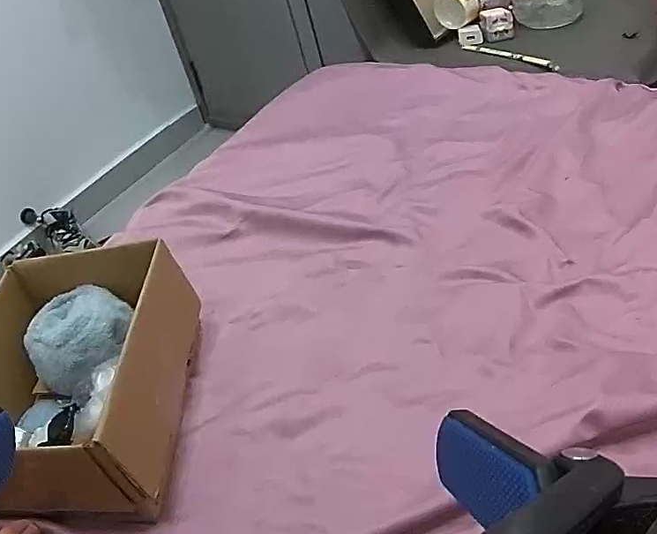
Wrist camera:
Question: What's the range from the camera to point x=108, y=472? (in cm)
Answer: That's 36.5 cm.

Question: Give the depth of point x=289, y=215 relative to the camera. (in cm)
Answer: Looks like 62.1 cm.

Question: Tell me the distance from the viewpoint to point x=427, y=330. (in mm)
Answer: Maybe 478 mm.

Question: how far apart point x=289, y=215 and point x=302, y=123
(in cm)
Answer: Just about 19.8 cm.

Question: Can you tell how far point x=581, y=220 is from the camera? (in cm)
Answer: Roughly 52.7 cm from the viewpoint.

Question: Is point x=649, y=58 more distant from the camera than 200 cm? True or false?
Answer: False

